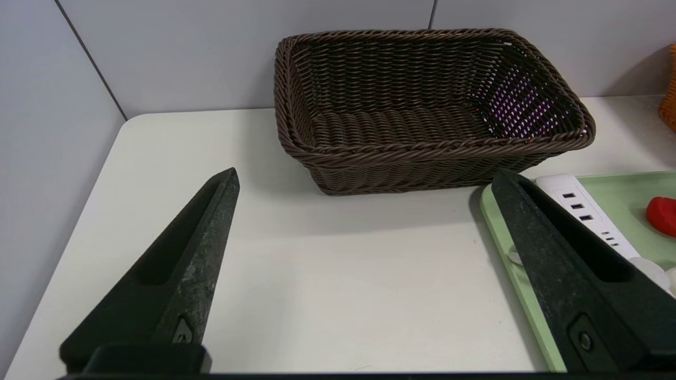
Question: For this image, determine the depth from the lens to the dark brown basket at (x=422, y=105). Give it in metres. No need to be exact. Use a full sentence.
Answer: The z-distance from the camera to the dark brown basket at (x=422, y=105) is 0.47 m.

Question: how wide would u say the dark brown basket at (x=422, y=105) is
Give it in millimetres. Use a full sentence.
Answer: Measured across, the dark brown basket at (x=422, y=105) comes to 194 mm.

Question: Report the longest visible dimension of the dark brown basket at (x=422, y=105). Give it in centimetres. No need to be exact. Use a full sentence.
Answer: The length of the dark brown basket at (x=422, y=105) is about 30 cm.

